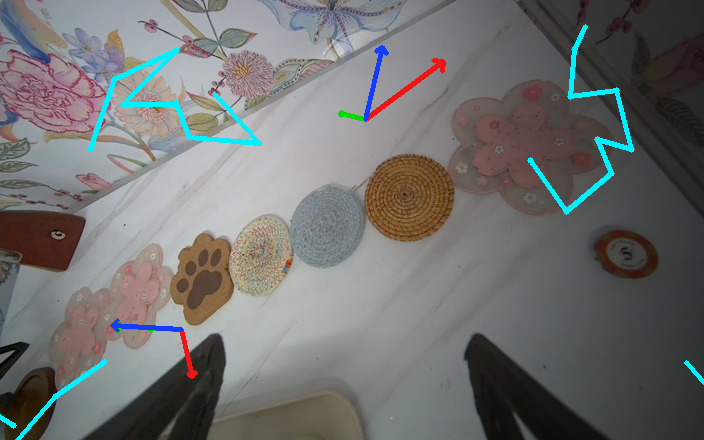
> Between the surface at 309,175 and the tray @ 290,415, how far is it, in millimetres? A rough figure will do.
280 mm
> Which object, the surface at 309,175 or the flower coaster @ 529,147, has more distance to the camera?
the surface at 309,175
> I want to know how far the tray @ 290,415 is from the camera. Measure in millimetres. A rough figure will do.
274 mm
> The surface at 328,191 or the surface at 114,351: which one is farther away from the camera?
the surface at 114,351
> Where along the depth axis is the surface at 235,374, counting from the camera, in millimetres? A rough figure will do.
318 mm
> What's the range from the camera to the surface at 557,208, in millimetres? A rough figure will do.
251 mm
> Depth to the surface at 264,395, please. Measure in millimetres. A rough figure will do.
297 mm
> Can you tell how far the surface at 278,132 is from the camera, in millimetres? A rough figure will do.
420 mm
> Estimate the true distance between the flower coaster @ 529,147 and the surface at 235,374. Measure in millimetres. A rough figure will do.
440 mm
